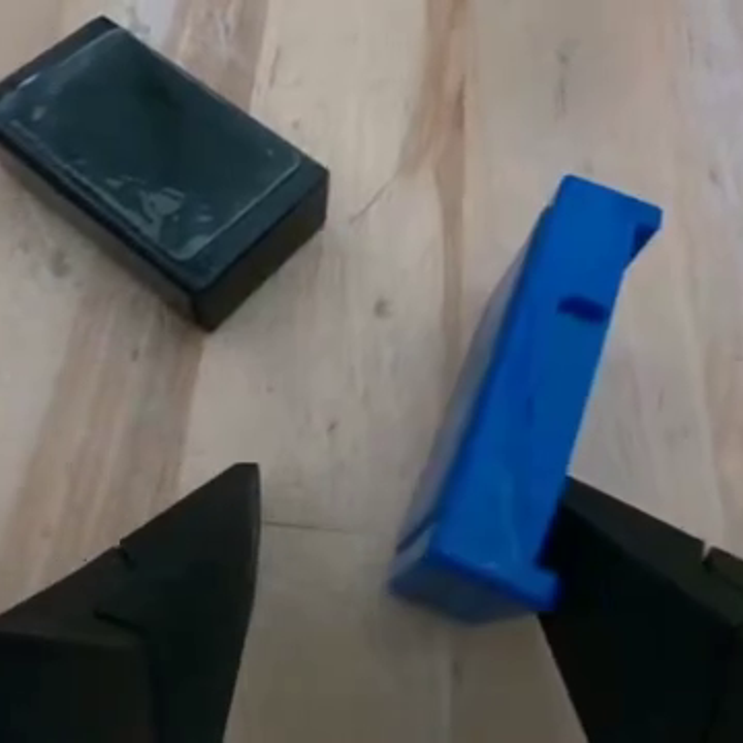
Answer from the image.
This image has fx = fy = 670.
> What horizontal direction, left or right, takes the blue block at (525,403) to the dark grey block at (153,168) in this picture?
left
> The blue block at (525,403) doesn't move. Which direction in the frame, up or down, does the dark grey block at (153,168) have to travel to reach it?
down
> If the gripper moves 0.05 m forward, will its fingertips overshoot the dark grey block at (153,168)? True or false?
True.
